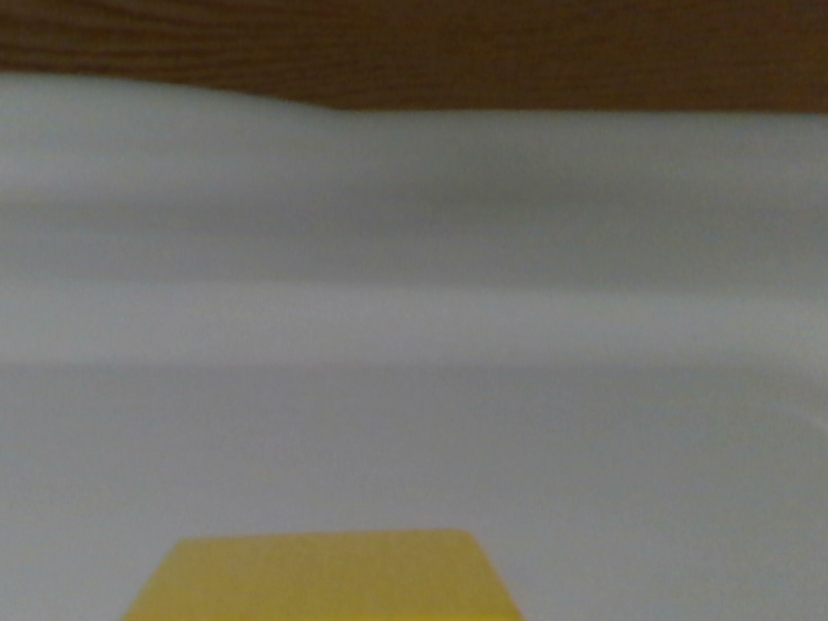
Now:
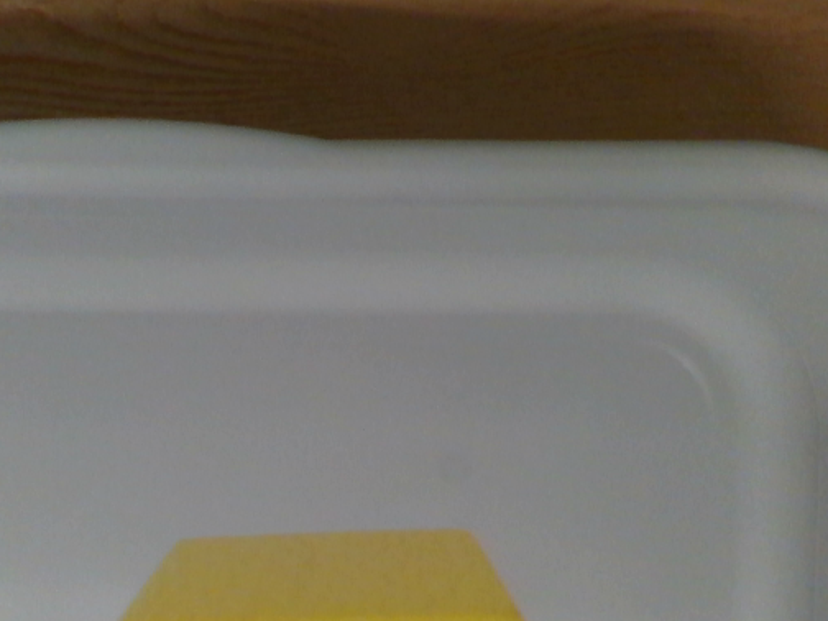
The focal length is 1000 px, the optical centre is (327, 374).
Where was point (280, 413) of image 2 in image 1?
[265, 503]
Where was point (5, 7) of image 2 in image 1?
out of view
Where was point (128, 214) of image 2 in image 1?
[52, 225]
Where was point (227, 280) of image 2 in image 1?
[191, 318]
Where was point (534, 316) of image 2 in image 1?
[623, 369]
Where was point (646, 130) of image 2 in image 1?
[778, 110]
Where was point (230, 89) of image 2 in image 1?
[197, 50]
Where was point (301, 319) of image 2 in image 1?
[295, 373]
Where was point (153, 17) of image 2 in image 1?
out of view
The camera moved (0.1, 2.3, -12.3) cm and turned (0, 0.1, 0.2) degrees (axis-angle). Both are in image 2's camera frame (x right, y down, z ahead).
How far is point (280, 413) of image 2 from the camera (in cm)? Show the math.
In image 1: (265, 503)
Lens distortion: small
Without the rotation = (265, 503) rotated by (0, -0.1, -0.2) degrees = (264, 503)
Parallax in y = 503 - 413 = 90 px
Pixels from centre = 503 - 374 = 129 px
Depth = (focal length × move down - pixels from centre × move ahead) / parallax = (1000 × 2.3 - 129 × (-12.3)) / 90 = (2300 - (-1586.7)) / 90 = 3886.7 / 90 = 43.2 cm
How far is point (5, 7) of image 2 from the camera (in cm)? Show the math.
In image 1: out of view, so can't triangulate
Depth by eye ≈ 42.6 cm
